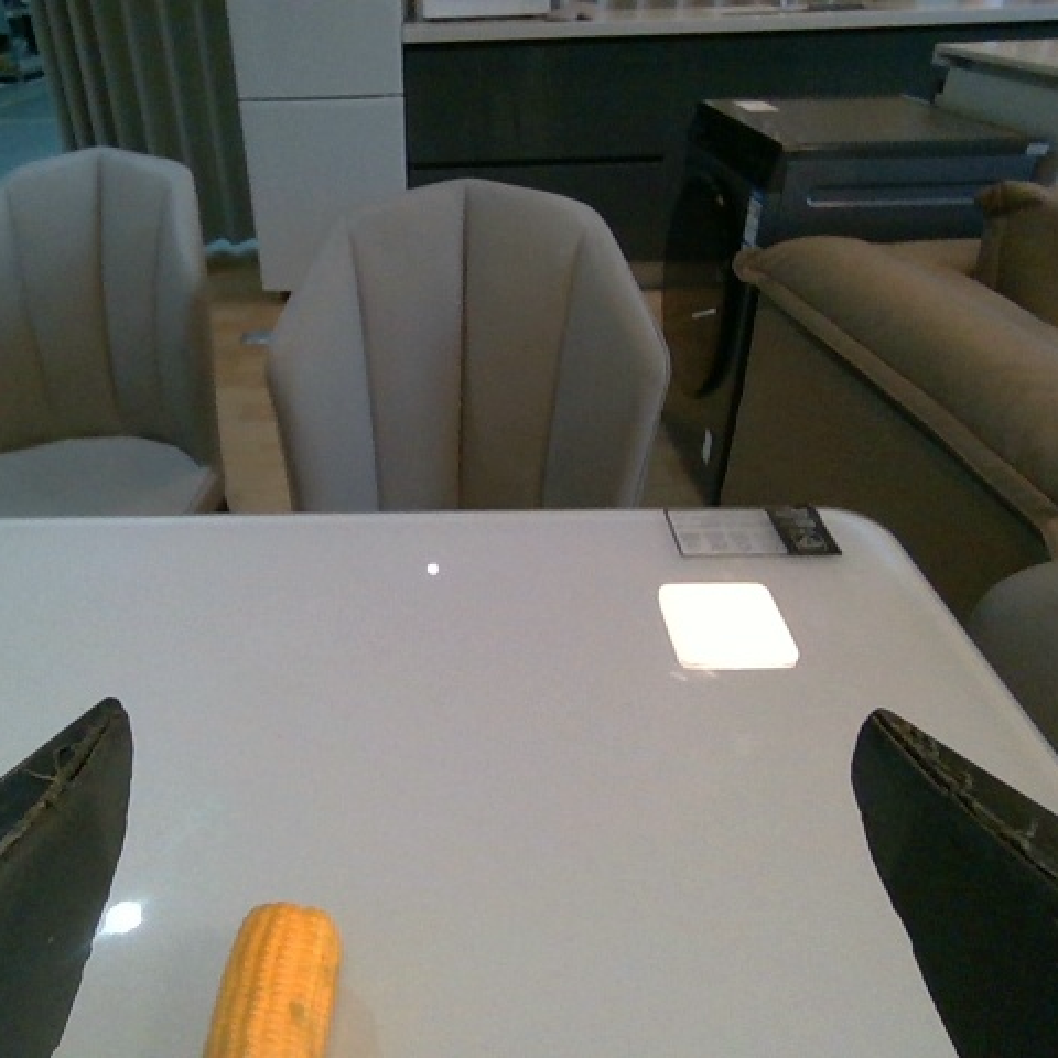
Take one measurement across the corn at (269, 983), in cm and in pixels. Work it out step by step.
Actual size ~ 4.9 cm
Opposite edges: (223, 975), (336, 997)
Apparent size = sqrt((336 - 223)**2 + (997 - 975)**2) = 115 px
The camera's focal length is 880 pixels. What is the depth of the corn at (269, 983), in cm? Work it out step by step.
Depth = focal length * actual size / apparent size = 880 * 4.9 / 115 = 37.5 cm
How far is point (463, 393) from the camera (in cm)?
104.2
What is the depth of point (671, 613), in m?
0.69
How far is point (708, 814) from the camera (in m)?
0.52
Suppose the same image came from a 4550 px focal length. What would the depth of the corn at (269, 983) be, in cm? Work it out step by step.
Depth = focal length * actual size / apparent size = 4550 * 4.9 / 115 = 193.9 cm
